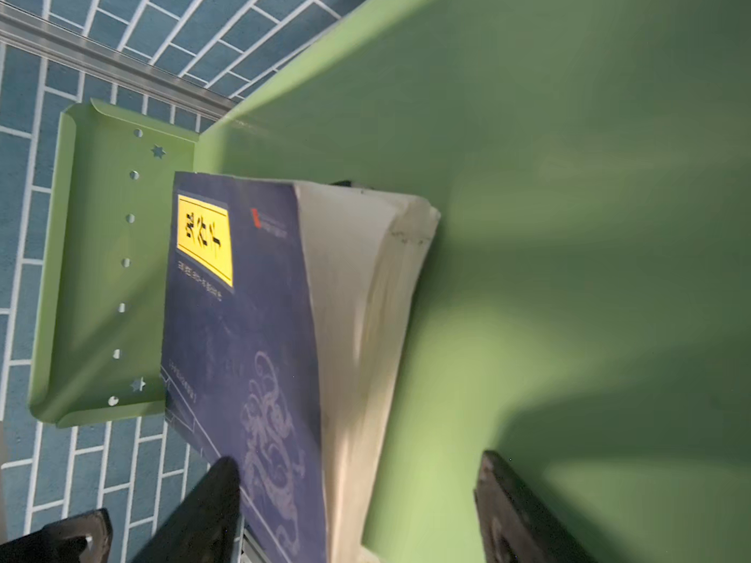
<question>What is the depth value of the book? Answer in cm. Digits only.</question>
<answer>11.1</answer>
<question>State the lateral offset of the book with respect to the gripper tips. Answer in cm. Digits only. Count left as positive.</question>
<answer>1.6</answer>
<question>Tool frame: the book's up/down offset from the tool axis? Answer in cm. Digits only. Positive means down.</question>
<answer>-3.9</answer>
